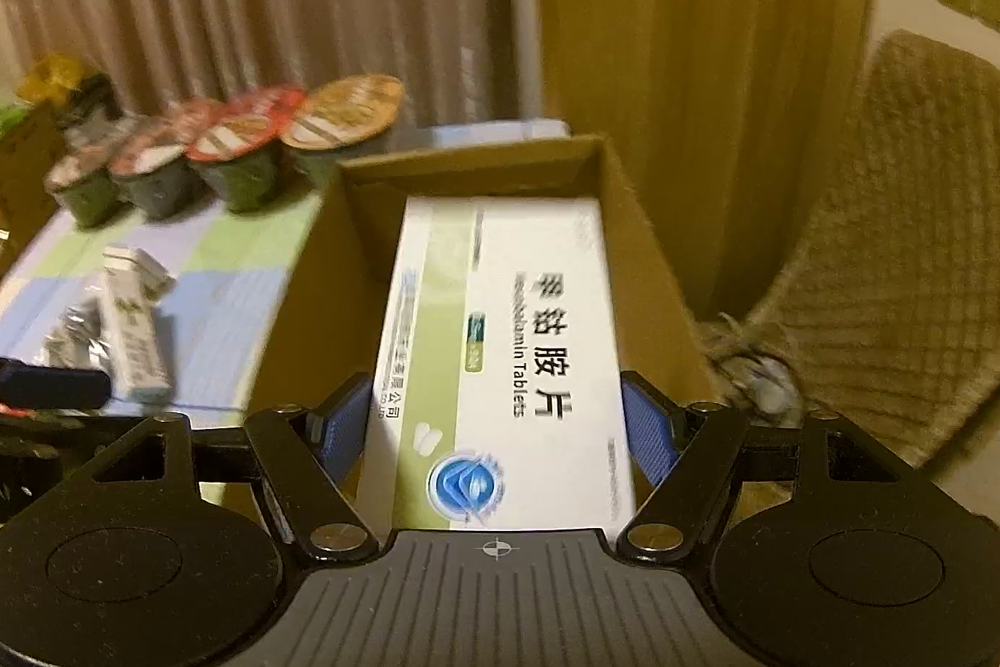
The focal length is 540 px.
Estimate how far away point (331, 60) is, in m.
1.513
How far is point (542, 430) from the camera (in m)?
0.123
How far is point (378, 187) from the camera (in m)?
0.418
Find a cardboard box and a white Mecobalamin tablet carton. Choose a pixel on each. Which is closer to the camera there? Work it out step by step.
Cardboard box: pixel (326, 330), depth: about 34.5 cm
White Mecobalamin tablet carton: pixel (495, 415), depth: about 12.5 cm
Comparison: 12.5 < 34.5
Closer: white Mecobalamin tablet carton
